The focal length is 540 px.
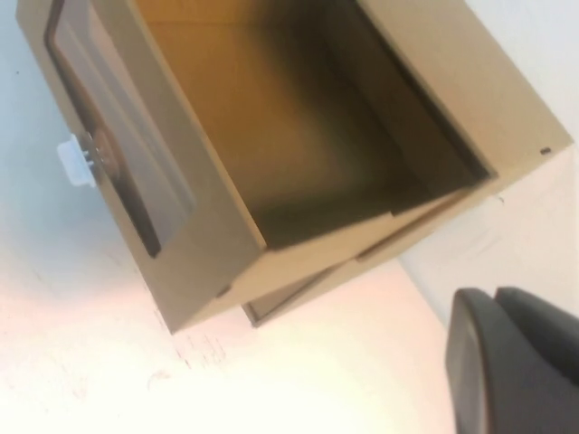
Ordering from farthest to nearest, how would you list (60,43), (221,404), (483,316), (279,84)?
(279,84)
(221,404)
(60,43)
(483,316)

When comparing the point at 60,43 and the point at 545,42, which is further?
the point at 545,42

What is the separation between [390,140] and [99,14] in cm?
37.6

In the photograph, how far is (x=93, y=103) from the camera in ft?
1.179

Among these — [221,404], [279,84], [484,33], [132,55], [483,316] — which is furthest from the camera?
[484,33]

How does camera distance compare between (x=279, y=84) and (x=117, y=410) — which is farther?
(x=279, y=84)

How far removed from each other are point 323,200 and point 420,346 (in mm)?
310

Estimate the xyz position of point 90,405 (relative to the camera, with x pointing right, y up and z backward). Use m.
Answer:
(-0.143, -0.137, -0.414)

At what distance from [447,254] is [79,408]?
0.531 m

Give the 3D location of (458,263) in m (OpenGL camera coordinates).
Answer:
(0.243, -0.056, -0.759)

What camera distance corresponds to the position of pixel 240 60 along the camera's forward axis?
563 mm

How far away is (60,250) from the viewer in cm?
47.2

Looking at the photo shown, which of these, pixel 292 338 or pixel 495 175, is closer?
pixel 495 175

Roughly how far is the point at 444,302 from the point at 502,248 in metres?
0.120

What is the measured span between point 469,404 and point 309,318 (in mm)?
524

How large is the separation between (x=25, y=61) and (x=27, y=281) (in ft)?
0.858

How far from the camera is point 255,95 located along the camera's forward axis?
21.65 inches

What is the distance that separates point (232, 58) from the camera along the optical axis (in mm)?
559

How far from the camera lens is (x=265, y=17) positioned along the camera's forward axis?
602 mm

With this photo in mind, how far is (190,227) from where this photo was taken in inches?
12.24

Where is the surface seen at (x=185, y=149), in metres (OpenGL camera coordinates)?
(-0.053, 0.040, -0.296)

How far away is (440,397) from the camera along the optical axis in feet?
2.267

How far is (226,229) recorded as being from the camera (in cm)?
28.8
